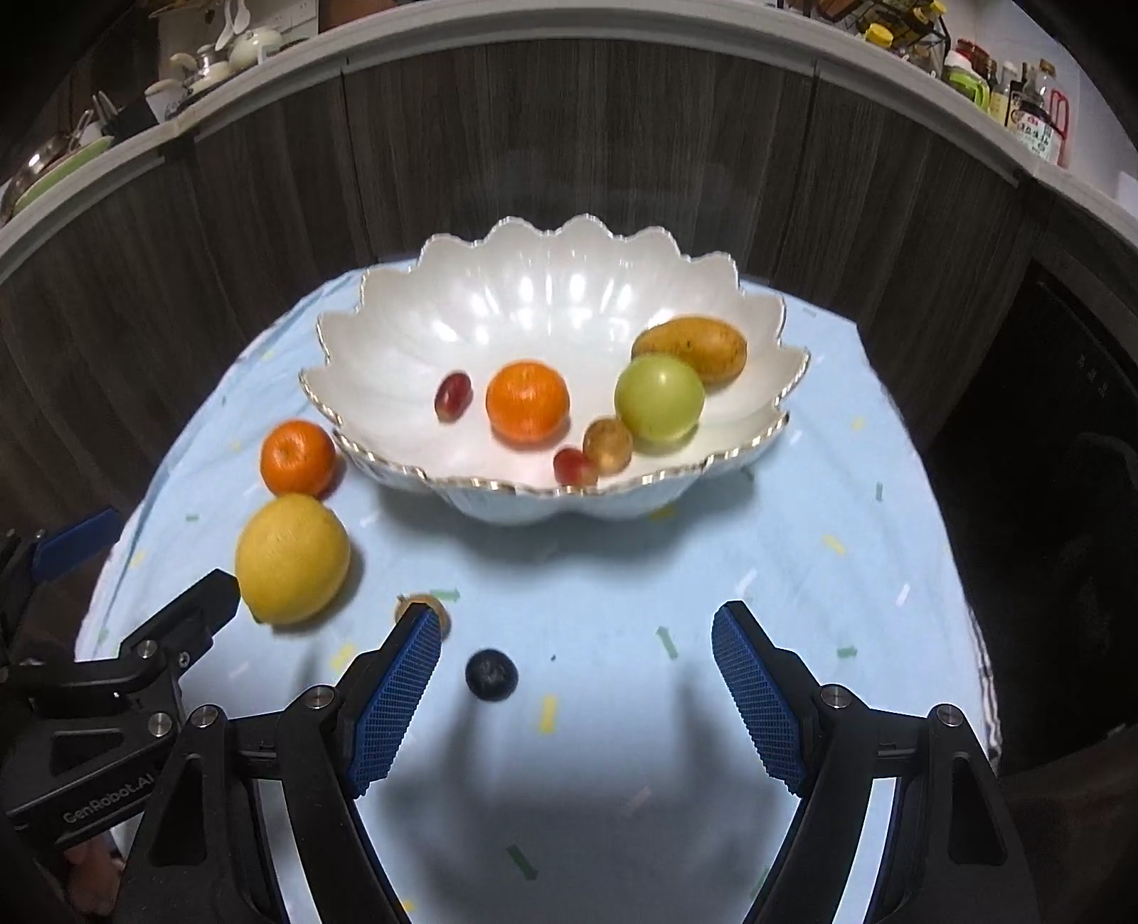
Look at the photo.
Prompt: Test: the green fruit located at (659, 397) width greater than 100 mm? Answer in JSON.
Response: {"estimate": false}

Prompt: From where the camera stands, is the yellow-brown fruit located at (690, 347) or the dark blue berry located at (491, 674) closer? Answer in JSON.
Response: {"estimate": "dark blue berry"}

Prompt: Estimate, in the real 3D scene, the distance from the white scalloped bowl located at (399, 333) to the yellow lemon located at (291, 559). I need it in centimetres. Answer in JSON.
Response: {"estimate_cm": 18.5}

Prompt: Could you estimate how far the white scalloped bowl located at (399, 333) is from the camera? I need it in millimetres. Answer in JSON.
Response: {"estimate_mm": 276}

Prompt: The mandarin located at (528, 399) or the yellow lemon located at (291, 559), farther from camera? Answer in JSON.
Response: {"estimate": "mandarin"}

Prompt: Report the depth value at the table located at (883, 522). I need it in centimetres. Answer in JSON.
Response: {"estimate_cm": 21.2}

